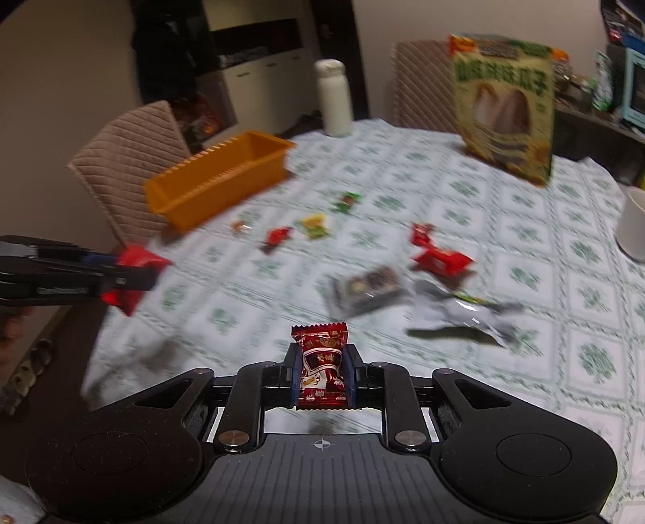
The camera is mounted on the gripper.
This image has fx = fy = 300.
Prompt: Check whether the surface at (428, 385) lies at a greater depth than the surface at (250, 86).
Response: no

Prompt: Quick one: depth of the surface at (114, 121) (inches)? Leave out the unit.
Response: 28.8

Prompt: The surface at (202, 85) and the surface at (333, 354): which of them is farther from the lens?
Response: surface at (202, 85)

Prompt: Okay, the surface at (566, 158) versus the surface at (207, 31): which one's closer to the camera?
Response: surface at (566, 158)

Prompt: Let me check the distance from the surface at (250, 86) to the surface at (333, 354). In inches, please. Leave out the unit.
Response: 103.9

